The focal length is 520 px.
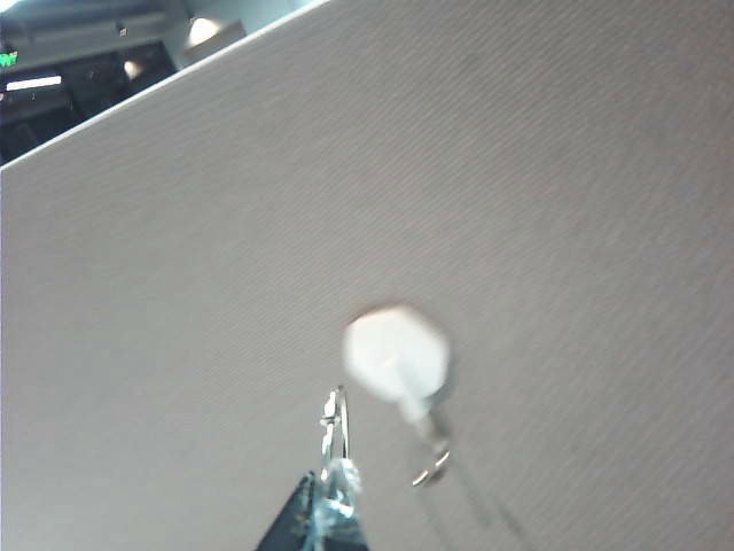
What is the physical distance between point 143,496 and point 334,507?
0.211 meters

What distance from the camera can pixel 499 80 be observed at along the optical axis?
10.9 centimetres

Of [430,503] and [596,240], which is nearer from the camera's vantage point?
[596,240]

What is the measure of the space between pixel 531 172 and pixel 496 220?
14 mm

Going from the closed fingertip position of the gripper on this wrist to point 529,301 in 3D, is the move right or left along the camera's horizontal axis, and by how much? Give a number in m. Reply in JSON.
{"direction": "right", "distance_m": 0.048}

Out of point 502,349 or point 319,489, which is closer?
point 319,489

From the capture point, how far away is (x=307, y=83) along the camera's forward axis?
0.400ft

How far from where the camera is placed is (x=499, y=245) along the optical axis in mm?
127

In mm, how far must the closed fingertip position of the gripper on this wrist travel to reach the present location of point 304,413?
89

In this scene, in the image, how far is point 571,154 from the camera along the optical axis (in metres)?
0.111

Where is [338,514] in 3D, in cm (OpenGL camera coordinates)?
(-0.5, -3.7, -8.2)

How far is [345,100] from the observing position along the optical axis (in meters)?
0.121

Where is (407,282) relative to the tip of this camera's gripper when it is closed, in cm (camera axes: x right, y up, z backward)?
(1.8, 3.5, -4.5)

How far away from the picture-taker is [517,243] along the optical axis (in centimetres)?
12.5

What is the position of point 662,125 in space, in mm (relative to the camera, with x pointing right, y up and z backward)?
(57, 29, -103)

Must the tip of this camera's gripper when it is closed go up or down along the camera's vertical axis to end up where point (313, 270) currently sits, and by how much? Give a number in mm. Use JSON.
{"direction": "up", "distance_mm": 38}

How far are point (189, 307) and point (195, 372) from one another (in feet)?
0.099

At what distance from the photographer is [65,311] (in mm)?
198

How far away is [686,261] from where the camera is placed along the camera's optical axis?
0.114 metres

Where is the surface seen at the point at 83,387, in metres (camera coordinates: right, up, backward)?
(-0.123, -0.048, -0.221)

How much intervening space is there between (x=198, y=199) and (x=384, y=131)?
6.1 centimetres

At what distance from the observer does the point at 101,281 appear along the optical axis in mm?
182

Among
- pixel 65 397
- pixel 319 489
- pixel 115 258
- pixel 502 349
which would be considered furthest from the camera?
pixel 65 397

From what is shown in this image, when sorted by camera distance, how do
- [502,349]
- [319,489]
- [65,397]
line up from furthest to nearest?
[65,397] → [502,349] → [319,489]

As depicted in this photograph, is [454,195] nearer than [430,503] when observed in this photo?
Yes

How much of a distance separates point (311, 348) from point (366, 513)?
0.078 metres

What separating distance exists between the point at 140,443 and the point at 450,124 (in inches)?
7.73
